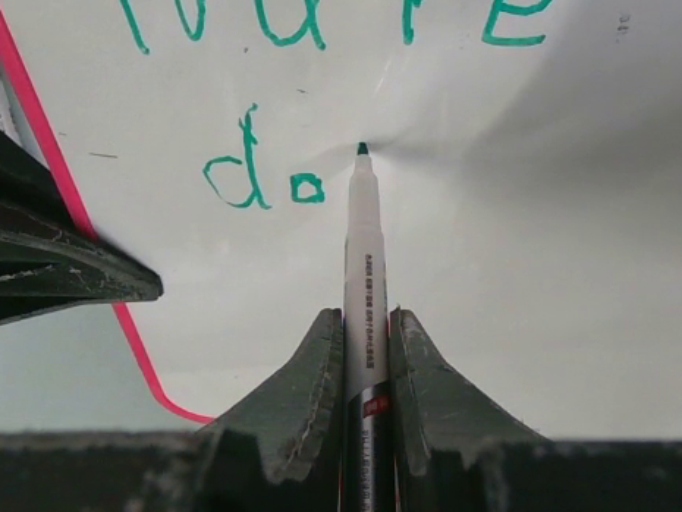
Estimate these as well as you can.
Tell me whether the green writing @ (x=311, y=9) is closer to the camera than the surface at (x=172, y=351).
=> Yes.
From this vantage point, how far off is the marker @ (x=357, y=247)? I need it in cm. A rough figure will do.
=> 14 cm.
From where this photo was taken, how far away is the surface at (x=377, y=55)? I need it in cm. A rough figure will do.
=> 16 cm.
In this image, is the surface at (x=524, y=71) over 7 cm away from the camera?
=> Yes.
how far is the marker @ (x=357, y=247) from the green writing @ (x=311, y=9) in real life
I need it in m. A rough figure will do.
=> 0.06 m.
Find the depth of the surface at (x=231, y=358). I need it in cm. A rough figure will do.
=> 29 cm.
